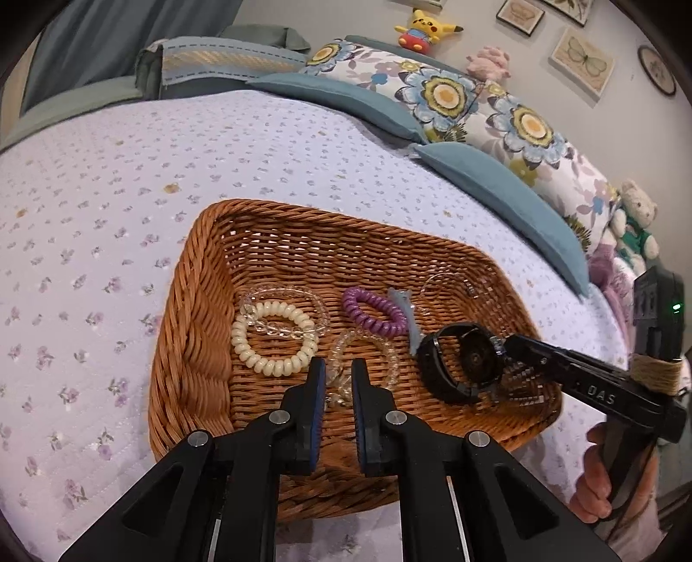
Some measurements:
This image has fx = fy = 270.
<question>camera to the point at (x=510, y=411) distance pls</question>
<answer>approx. 6.7 inches</answer>
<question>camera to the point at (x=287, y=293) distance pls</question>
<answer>approx. 7.5 inches</answer>
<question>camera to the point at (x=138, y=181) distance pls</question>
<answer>approx. 9.3 inches</answer>
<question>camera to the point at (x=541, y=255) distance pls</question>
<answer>approx. 22.5 inches</answer>
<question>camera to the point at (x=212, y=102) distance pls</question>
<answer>approx. 21.7 inches</answer>
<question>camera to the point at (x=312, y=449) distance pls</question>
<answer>approx. 2.8 inches</answer>
